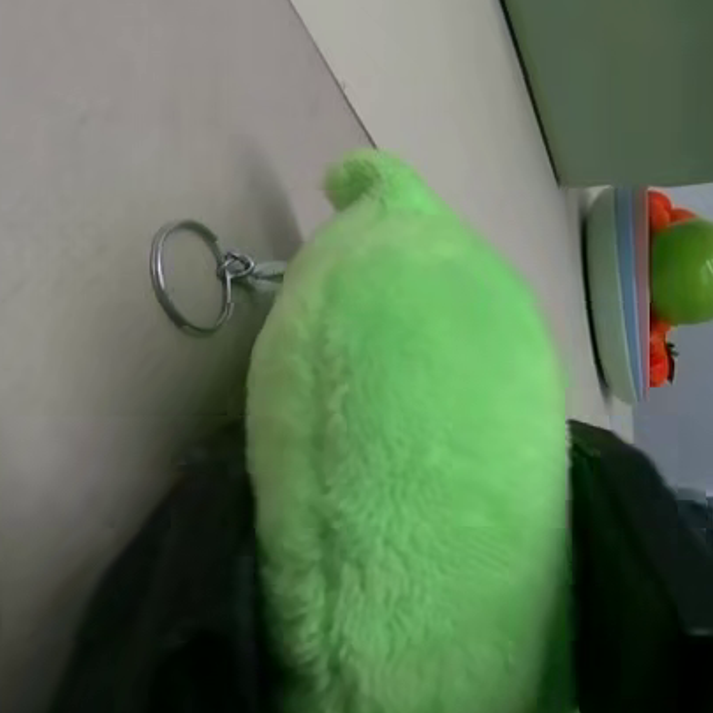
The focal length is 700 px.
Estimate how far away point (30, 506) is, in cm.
7.1
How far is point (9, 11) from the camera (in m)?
0.074
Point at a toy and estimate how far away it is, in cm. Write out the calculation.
Pixel: (407, 426)
Edge pixels: (255, 490), (566, 470)
Span in the image = sqrt((566 - 255)**2 + (490 - 470)**2) = 312 px
True span ~ 3.3 cm
Distance = focal length * true span / span in the image = 700 * 3.3 / 312 = 7.4 cm
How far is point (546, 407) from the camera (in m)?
0.076
